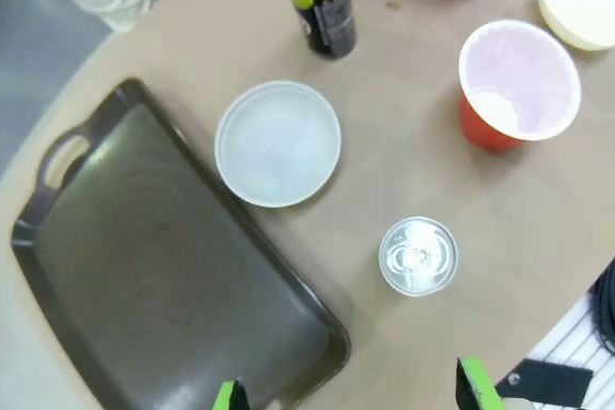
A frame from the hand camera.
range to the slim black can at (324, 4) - 29 centimeters
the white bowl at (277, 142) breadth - 12 centimeters
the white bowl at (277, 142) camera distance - 35 centimeters
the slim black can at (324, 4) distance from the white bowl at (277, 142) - 13 centimeters
